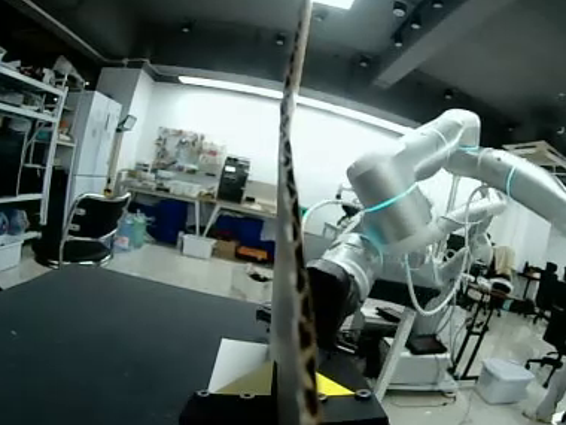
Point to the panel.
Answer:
(291, 199)

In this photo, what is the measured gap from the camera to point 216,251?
13.780 ft

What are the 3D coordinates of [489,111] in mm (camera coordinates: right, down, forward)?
(3468, -1839, 4340)

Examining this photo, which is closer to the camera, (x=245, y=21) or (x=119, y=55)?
(x=245, y=21)

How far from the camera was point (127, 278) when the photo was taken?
0.66m

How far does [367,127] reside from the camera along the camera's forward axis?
4860mm

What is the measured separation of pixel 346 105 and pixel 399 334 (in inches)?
154.82

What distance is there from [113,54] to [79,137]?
1.85 m

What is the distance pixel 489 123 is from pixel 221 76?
14.892 feet

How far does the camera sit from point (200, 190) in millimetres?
4459

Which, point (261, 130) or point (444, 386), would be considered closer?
point (444, 386)

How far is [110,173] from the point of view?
164.95 inches

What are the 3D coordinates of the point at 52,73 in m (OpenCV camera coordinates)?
(-2.561, -1.660, 2.596)

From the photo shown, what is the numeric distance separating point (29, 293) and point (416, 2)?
143.47 inches

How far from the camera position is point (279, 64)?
4425 millimetres

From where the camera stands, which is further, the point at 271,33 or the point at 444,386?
the point at 271,33

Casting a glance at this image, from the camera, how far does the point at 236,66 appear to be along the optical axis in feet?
14.50

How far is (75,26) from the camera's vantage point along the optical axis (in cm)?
307.8
